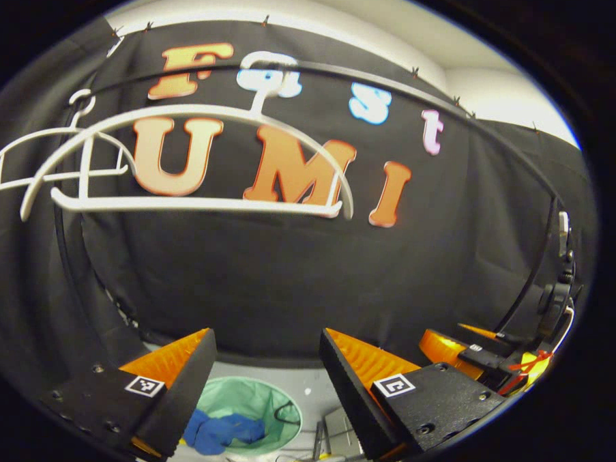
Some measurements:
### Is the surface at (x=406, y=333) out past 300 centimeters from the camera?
Nope

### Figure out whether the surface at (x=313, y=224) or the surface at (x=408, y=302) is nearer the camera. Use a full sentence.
In the depth comparison of the surface at (x=408, y=302) and the surface at (x=313, y=224), the closer one is the surface at (x=313, y=224).

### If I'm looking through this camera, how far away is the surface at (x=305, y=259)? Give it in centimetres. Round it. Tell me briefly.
The surface at (x=305, y=259) sits 79 centimeters from the camera.

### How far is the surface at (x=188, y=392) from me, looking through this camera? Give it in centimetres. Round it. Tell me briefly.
The surface at (x=188, y=392) is at a depth of 7 centimeters.

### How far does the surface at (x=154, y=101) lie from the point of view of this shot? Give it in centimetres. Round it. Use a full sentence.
The distance from the camera to the surface at (x=154, y=101) is 43 centimeters.

